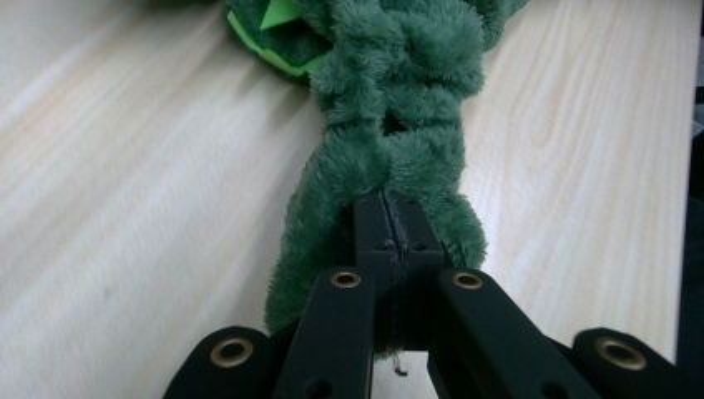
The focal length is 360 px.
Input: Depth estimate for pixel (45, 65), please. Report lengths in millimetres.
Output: 113 mm
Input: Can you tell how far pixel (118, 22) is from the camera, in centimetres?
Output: 12.4 cm
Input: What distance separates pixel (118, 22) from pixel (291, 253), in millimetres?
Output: 105 mm
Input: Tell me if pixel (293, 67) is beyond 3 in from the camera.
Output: yes
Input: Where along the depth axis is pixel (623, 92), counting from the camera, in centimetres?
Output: 16.9 cm
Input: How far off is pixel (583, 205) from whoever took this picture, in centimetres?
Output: 14.1 cm
